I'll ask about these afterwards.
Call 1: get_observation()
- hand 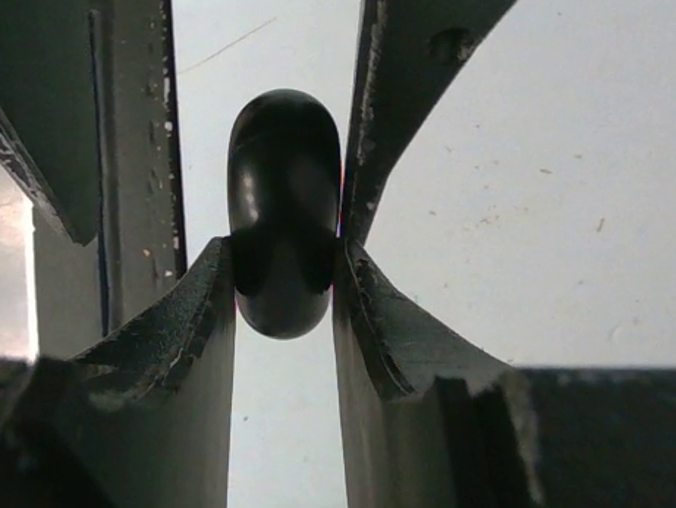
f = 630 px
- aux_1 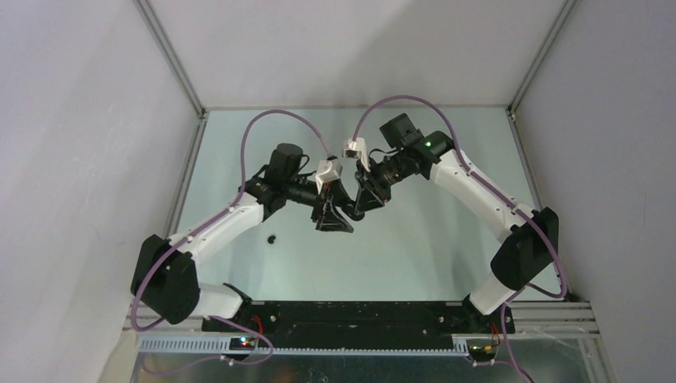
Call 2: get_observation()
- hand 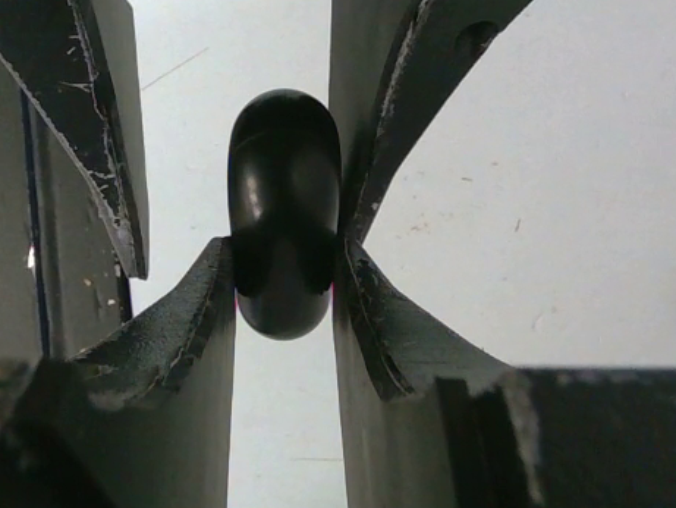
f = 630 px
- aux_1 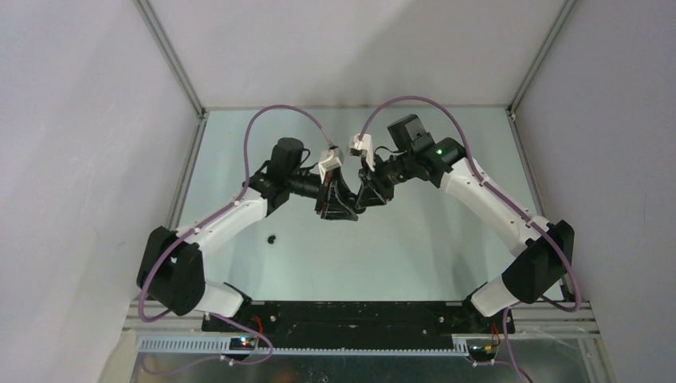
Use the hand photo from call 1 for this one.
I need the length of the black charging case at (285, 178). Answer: About 59 mm.
